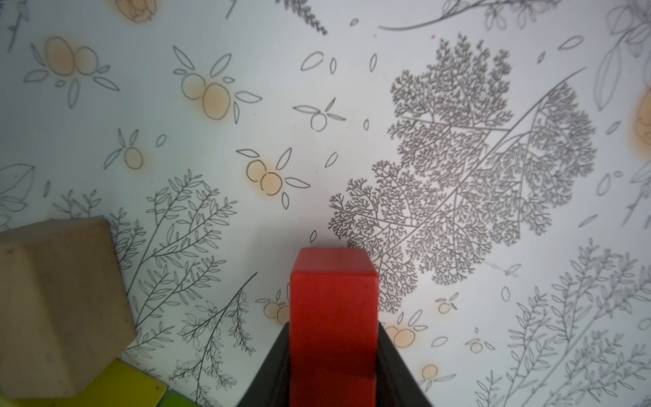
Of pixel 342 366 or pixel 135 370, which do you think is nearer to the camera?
pixel 342 366

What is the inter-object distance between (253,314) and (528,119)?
14.5 cm

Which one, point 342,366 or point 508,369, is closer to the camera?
point 342,366

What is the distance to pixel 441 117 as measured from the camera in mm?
92

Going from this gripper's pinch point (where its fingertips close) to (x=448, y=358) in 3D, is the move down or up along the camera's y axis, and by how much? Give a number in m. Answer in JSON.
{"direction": "down", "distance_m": 0.025}

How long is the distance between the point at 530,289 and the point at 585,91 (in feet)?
0.27

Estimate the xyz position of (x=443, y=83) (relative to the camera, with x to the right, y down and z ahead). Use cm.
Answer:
(4.5, -4.3, 8.9)

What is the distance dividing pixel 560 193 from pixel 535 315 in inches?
2.24

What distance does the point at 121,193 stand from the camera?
0.328 feet

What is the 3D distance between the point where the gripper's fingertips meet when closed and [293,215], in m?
0.05

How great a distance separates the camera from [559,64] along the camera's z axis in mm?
87

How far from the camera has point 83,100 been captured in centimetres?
9.2

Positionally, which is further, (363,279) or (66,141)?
(66,141)

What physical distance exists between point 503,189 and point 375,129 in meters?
0.06

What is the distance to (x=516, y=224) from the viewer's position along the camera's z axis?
101mm

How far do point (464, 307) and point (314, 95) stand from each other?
11.5cm

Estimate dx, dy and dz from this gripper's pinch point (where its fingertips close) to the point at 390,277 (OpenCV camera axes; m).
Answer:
(0.029, -0.017, 0.012)

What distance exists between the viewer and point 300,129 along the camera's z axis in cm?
9.4

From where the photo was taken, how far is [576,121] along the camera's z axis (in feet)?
0.30

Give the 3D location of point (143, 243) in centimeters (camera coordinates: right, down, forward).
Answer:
(-8.5, 1.8, 10.5)

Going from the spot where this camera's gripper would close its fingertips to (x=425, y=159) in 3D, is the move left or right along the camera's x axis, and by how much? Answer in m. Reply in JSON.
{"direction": "right", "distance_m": 0.040}

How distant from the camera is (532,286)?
10.8cm

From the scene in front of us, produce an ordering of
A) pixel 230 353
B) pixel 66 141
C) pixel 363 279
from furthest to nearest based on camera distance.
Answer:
pixel 230 353 > pixel 66 141 > pixel 363 279

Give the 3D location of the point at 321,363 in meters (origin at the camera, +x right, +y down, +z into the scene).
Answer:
(-0.003, 0.051, 0.077)

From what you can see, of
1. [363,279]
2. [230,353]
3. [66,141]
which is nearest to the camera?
[363,279]

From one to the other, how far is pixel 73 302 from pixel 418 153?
0.477 ft

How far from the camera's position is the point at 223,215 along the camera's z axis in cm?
10.2
